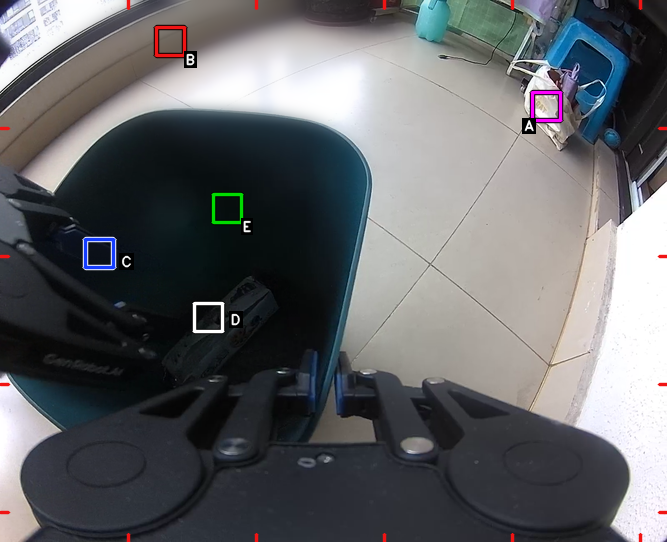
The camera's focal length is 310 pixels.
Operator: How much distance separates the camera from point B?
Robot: Roughly 0.63 metres.
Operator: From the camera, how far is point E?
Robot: Roughly 0.23 metres.
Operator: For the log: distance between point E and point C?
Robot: Roughly 0.11 metres.
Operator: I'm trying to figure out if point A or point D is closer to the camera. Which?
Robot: Point D.
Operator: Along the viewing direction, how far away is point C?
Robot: Roughly 0.18 metres.
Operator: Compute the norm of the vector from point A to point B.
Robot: Roughly 1.14 metres.
